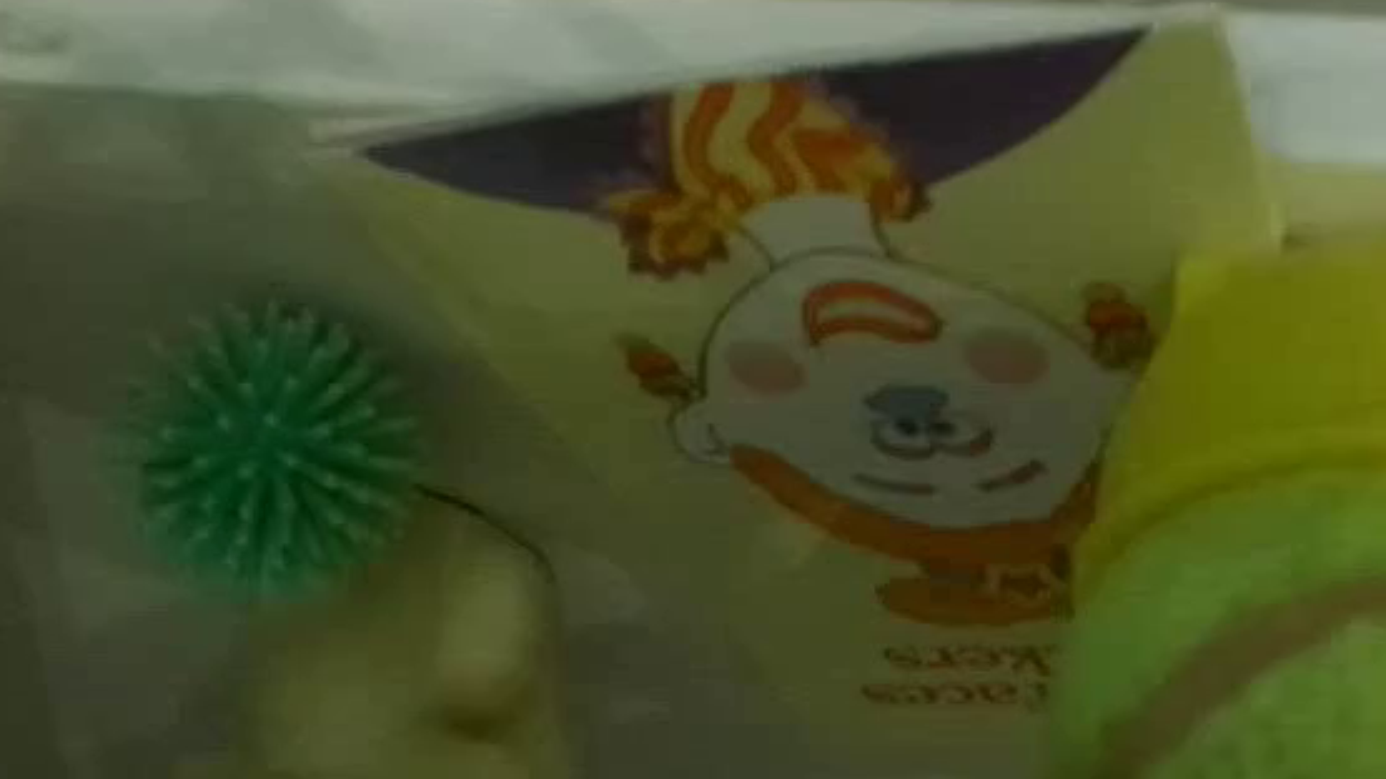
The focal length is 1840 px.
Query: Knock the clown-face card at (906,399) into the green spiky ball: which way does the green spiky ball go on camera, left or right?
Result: Left.
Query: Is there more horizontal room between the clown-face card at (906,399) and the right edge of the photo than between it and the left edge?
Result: No.
